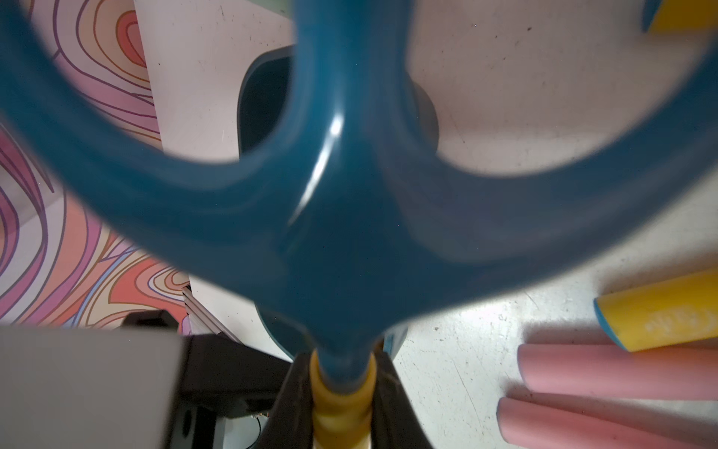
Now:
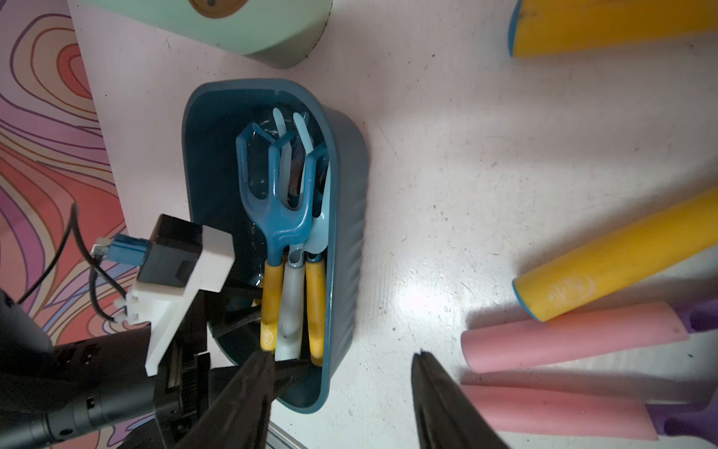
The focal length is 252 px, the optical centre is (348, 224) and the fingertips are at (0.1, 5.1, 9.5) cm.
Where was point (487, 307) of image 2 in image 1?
[553, 322]
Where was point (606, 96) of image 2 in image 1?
out of view
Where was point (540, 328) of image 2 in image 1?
[624, 357]
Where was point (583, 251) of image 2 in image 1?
[702, 280]
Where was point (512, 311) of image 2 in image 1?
[585, 331]
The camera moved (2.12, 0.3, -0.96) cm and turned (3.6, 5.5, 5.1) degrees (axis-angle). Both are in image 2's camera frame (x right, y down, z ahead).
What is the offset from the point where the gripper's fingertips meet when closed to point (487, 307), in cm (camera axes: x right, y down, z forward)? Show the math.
Same point in image 1: (553, 322)
Lens distortion: small
With the camera's turn undone = (553, 322) rotated by (-3.6, -5.5, -5.1) degrees = (528, 316)
Disparity in x = 528 - 487 = 41 px
Pixels from centre = 528 - 348 = 180 px
Depth = (focal length * move right - pixels from centre * move ahead) / disparity = (252 * 2.12 - 180 * (-0.96)) / 41 = (534.24 - (-172.8)) / 41 = 707.04 / 41 = 17.2 cm
Right of the camera ≈ 9.6 cm
Down from the camera ≈ 5.3 cm
Offset = (right, down, depth) - fingertips = (9.6, 5.3, 17.2) - (0.1, 5.1, 9.5) = (9.5, 0.2, 7.7) cm
Between the fingers? no
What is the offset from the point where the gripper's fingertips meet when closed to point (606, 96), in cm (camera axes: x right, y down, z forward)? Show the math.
Same point in image 1: out of view, so can't triangulate
Depth ≈ 12.4 cm
Right of the camera ≈ 12.8 cm
Down from the camera ≈ -5.9 cm
Offset = (right, down, depth) - fingertips = (12.8, -5.9, 12.4) - (0.1, 5.1, 9.5) = (12.7, -11.0, 2.9) cm
Between the fingers? no
